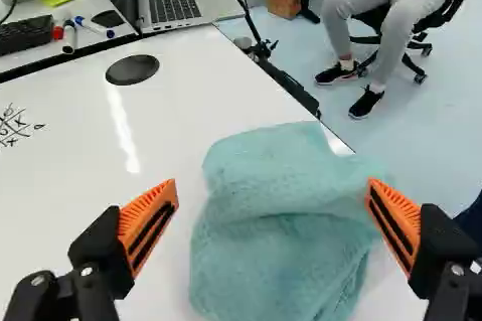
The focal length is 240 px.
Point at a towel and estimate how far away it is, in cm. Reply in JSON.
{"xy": [276, 254], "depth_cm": 17.9}
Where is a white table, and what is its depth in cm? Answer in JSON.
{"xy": [29, 223], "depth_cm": 24.1}
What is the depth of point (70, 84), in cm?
39.5
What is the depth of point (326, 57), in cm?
180.8
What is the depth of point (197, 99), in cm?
37.0
